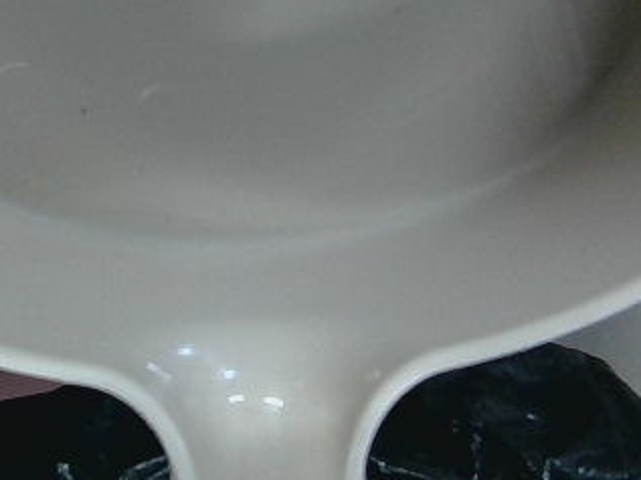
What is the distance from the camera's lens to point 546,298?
158 mm

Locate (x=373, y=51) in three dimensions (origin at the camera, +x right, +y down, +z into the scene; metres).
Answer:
(0.011, -0.039, 0.198)

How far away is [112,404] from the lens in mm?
220

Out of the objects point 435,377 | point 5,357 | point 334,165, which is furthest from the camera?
point 435,377

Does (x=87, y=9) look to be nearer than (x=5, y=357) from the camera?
No

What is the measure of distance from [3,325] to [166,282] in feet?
0.116

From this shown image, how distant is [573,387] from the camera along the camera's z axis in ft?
0.752

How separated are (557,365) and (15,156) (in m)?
0.136

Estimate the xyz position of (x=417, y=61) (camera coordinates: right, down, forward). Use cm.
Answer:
(2.0, -3.7, 19.9)

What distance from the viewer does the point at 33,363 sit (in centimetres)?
15.0

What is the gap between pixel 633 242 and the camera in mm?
161

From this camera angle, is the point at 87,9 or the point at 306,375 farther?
the point at 87,9

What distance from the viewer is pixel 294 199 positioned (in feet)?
0.642

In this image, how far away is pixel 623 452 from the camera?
0.219m

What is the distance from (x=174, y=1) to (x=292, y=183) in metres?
0.044

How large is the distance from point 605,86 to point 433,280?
0.192 ft

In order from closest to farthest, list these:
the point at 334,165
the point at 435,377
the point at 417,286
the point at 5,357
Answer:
the point at 5,357 → the point at 417,286 → the point at 334,165 → the point at 435,377

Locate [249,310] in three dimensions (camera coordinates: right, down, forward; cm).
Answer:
(-1.3, 1.3, 17.3)

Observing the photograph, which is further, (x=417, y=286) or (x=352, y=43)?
(x=352, y=43)

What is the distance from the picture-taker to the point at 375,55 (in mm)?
198

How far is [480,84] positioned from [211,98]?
56 millimetres

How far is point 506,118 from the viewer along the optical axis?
0.657 ft
